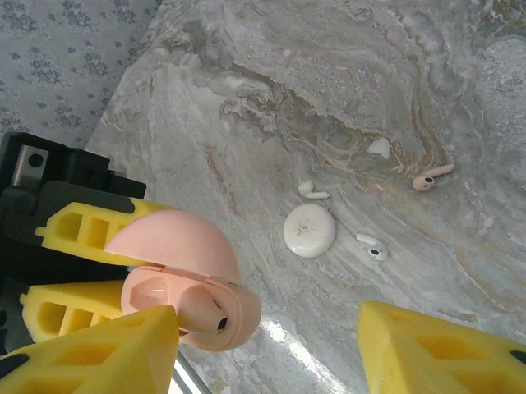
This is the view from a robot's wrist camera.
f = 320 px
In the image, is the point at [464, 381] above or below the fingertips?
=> Below.
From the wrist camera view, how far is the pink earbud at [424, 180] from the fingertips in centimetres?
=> 20.5
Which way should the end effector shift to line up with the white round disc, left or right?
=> right
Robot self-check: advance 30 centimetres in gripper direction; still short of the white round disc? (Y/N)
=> N.
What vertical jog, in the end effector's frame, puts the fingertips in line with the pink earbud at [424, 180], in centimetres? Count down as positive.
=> 2.3
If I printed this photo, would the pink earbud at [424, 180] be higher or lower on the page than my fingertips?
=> Higher.
